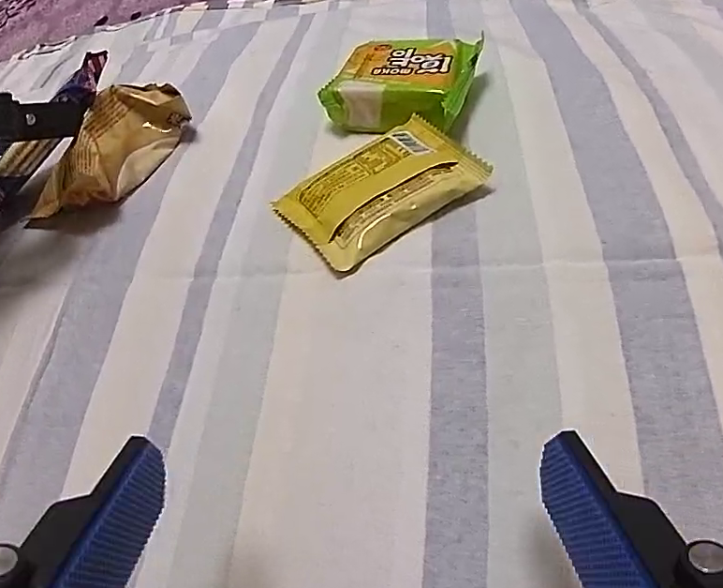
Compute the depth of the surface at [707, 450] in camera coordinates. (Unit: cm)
14.7 centimeters.
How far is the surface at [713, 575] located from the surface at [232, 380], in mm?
162 millimeters.
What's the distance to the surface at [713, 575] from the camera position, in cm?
6.5 centimeters.
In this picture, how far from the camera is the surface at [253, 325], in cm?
20.9 centimeters.
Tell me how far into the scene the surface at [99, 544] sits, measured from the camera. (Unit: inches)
3.2 inches.
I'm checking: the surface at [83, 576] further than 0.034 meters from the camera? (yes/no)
Yes.
